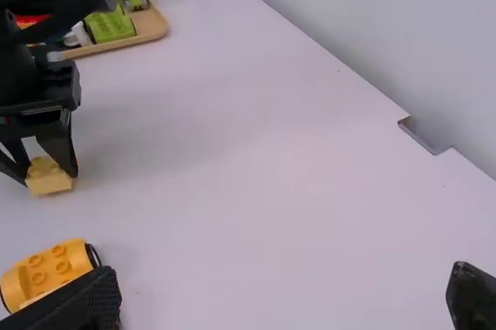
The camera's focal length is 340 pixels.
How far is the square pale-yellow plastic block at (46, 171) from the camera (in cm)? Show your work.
Actual size ≈ 3.4 cm
Edge pixels: (44, 157), (51, 193)
Size in pixels = √((51 − 44)² + (193 − 157)²) = 37 px
Distance from the camera = focal length × actual size / size in pixels = 340 × 3.4 / 37 = 31.2 cm
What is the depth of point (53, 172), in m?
0.31
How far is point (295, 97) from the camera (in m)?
0.45
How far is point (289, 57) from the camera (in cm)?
51.7
